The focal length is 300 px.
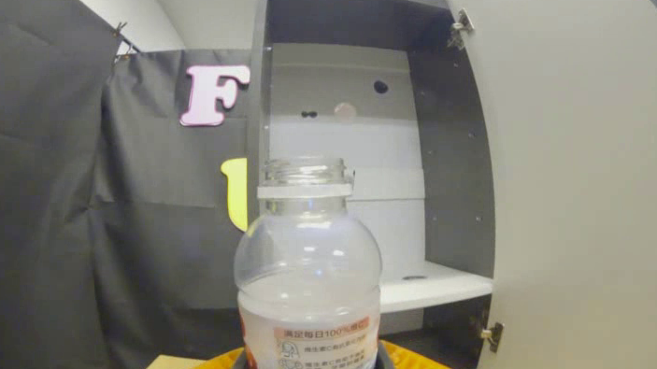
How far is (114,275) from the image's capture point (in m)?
0.571

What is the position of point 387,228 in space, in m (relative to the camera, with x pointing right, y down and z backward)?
(0.100, 0.083, -0.491)

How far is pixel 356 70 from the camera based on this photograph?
0.521m

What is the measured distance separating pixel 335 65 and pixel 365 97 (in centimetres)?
8.9

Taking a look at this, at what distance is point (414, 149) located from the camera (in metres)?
0.519

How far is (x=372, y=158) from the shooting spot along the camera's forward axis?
1.648 feet

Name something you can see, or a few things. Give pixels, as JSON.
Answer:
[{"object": "white shelf", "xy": [429, 285]}, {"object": "clear plastic bottle", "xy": [308, 300]}, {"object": "cabinet door", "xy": [593, 189]}]

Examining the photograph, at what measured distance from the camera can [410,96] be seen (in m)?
0.534

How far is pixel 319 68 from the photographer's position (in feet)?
1.666

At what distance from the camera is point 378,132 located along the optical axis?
20.14 inches

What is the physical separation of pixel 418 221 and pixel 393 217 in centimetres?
4.9

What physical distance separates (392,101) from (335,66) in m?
0.129

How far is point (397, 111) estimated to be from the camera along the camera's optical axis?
20.63 inches

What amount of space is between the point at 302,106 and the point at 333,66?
0.113 metres

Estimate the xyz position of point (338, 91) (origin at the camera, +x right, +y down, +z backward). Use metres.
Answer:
(0.020, -0.189, -0.508)
